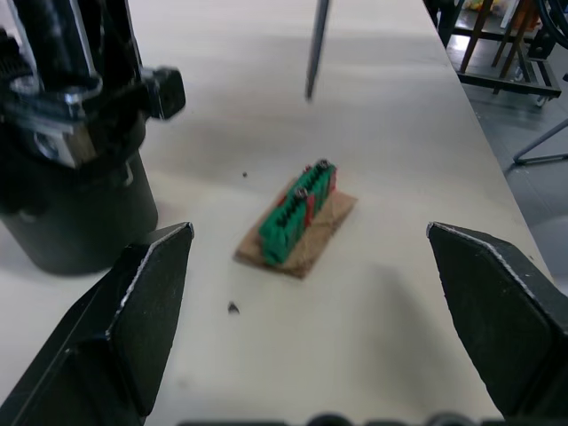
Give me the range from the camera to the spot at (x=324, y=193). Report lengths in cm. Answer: 13.8 centimeters
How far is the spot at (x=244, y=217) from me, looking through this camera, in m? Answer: 0.141 meters
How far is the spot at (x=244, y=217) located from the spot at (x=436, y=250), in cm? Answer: 7.3 centimeters
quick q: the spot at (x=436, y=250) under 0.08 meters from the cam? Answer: nope
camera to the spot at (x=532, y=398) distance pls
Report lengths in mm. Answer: 62 millimeters
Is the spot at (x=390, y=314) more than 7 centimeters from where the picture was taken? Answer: yep
